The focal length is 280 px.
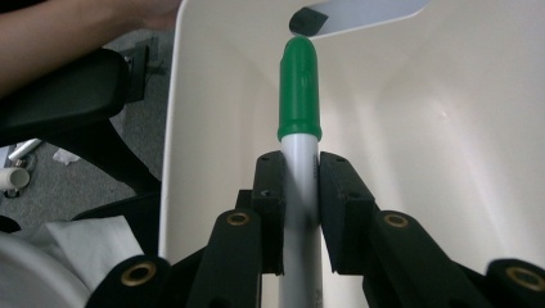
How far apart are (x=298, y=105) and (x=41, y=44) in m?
0.299

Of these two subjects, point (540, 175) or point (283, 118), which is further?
point (540, 175)

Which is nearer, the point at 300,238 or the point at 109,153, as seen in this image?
the point at 300,238

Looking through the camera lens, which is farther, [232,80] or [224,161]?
[232,80]

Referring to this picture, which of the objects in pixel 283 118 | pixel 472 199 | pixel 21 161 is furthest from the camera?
pixel 21 161

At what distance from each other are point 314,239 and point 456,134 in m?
0.187

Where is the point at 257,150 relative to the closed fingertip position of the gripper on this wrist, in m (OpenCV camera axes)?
(-0.019, -0.009, 0.089)

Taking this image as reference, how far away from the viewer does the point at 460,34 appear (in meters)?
0.178

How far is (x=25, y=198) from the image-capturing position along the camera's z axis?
1123 mm

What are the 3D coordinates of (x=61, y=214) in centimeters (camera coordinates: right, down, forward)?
(-81.0, 23.4, 106.3)

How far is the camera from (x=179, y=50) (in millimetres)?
116

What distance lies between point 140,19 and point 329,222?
302 mm

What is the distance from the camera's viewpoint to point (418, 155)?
21.8 centimetres

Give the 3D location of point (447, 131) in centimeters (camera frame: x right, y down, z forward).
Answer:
(13.8, -1.8, 21.9)

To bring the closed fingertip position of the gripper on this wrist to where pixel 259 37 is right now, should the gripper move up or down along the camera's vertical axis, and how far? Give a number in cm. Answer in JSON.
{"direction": "up", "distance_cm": 7.9}

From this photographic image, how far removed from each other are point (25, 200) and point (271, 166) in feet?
4.733

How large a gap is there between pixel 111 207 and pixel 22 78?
0.878 ft

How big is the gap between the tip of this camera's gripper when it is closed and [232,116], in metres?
0.069

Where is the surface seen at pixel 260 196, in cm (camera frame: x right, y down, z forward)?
(-0.3, 1.1, 7.4)

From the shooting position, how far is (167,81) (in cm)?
122.8

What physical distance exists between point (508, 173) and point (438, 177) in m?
0.041

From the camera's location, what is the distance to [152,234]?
350mm

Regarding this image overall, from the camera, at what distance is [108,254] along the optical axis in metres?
0.327

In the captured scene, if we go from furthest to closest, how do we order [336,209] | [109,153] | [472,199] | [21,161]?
[21,161], [109,153], [472,199], [336,209]

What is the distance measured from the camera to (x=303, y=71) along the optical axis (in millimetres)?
113

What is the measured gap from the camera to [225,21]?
0.495 feet

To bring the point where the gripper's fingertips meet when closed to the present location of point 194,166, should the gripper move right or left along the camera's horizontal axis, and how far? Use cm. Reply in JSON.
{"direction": "left", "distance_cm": 4.0}
